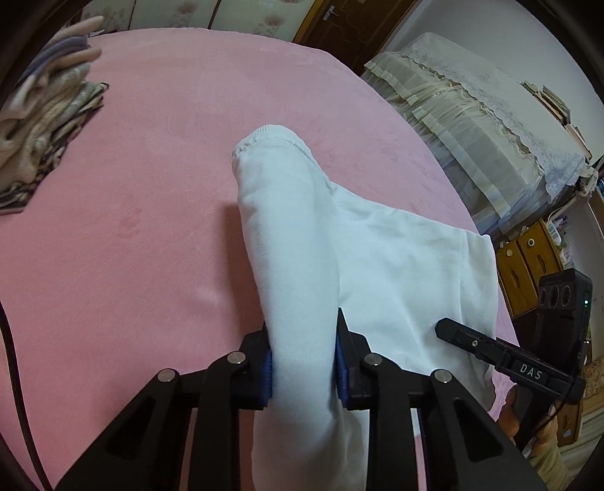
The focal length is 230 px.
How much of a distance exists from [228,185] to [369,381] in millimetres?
209

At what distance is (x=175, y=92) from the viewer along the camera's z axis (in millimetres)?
279

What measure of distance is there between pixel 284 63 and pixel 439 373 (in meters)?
0.82

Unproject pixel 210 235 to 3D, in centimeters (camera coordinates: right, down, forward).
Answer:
(-7.5, -1.7, 18.4)

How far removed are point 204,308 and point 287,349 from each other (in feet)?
0.30

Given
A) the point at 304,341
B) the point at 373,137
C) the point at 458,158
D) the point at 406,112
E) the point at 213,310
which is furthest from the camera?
the point at 406,112

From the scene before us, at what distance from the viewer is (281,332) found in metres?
0.09

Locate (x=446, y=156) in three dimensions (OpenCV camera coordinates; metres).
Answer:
(0.721, -0.490, 0.906)

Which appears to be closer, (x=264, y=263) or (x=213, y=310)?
(x=264, y=263)

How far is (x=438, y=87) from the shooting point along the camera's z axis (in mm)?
880

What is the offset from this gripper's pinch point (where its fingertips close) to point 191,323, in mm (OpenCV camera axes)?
(-76, 12, 14)

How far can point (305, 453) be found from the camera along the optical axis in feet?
0.25

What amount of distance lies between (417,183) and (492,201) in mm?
673

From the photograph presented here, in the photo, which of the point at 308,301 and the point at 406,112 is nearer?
the point at 308,301

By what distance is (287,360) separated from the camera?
0.09m

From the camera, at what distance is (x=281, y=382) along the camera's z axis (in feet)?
0.28

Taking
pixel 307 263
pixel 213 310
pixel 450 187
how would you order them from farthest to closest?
pixel 450 187 > pixel 213 310 > pixel 307 263

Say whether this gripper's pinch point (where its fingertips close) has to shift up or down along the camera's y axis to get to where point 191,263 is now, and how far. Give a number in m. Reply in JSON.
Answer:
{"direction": "up", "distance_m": 0.029}

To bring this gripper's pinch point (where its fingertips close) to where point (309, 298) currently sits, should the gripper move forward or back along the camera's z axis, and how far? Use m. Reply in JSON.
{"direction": "back", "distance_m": 0.026}

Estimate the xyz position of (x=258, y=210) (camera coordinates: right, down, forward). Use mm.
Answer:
(-22, -24, 120)

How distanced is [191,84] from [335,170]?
322 millimetres

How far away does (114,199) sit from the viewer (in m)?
0.16

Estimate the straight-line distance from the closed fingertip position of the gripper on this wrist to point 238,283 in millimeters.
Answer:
66

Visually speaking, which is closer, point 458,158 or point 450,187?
point 450,187

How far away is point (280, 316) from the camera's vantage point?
9.8cm

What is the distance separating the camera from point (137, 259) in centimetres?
14.7

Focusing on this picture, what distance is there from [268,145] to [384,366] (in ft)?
0.46
